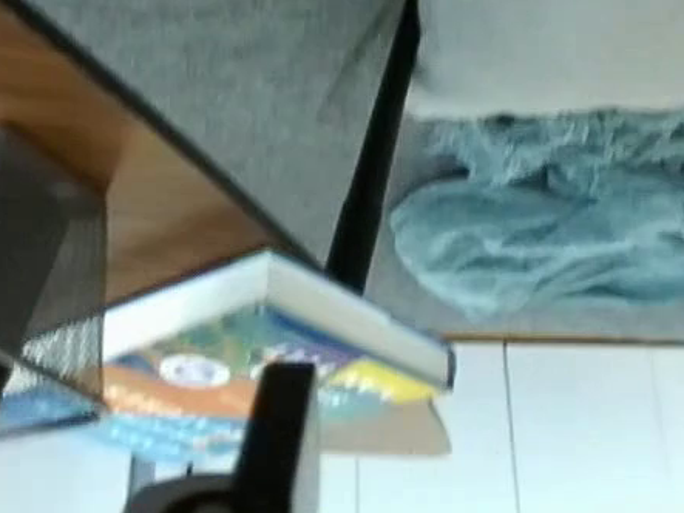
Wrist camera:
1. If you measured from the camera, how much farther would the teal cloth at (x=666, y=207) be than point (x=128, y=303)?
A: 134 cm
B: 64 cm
B
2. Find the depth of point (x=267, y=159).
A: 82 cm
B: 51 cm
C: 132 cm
C
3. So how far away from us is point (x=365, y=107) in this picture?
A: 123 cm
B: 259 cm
A
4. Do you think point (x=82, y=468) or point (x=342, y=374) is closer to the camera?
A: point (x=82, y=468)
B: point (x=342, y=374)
B
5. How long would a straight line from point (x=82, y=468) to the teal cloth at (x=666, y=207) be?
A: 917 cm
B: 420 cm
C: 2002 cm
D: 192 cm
D
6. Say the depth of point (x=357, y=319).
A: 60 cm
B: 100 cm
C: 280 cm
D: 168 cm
A
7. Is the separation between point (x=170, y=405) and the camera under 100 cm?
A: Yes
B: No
A
